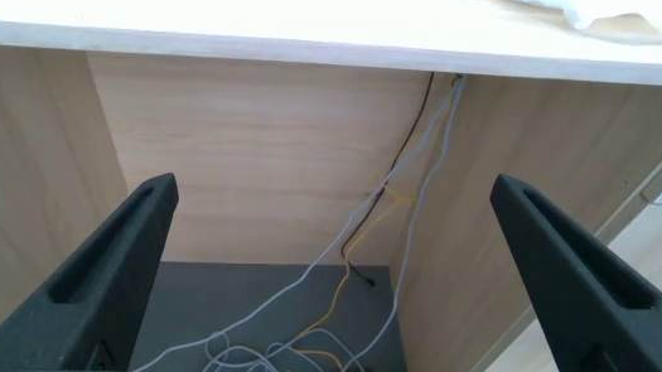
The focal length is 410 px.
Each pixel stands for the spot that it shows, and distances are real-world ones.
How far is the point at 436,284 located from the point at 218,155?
1.906 ft

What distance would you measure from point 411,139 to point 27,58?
2.440 ft

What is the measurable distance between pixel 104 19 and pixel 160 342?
3.327 feet

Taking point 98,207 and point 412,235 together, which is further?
point 412,235

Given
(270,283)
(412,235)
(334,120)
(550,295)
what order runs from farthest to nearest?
(270,283)
(412,235)
(334,120)
(550,295)

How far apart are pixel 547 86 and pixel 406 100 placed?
0.33 meters

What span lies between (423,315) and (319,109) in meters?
0.55

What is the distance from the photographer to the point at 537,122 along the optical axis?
643mm

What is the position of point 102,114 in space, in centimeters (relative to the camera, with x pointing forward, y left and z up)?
(88.9, 48.5, 15.3)

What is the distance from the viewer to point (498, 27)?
1.143ft

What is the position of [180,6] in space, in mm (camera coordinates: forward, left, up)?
(318, 112, 133)

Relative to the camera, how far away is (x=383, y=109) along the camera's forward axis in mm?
937

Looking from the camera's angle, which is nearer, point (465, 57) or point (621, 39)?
point (465, 57)

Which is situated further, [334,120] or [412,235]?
[412,235]

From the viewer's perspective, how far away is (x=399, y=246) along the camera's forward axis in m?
1.24

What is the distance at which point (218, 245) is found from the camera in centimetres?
122.4

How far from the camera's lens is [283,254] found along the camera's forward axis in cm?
126.6

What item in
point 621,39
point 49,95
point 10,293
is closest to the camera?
point 621,39

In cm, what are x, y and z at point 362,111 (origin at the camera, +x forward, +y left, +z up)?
(93.9, -6.8, 16.0)

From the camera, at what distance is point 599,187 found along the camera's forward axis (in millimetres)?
520

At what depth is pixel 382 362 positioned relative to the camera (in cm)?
113.3

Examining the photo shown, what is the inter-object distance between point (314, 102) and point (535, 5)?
1.842 feet

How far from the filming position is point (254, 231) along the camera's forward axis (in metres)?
1.19
